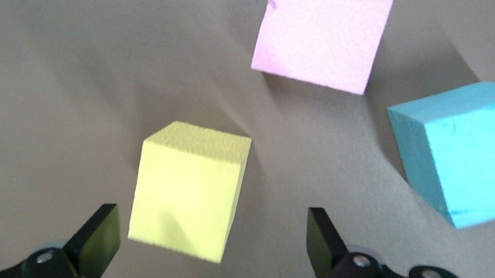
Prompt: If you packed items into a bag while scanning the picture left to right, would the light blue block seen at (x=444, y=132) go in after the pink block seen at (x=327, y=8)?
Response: yes

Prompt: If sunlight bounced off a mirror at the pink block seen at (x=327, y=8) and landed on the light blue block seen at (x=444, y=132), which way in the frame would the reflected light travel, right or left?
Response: right

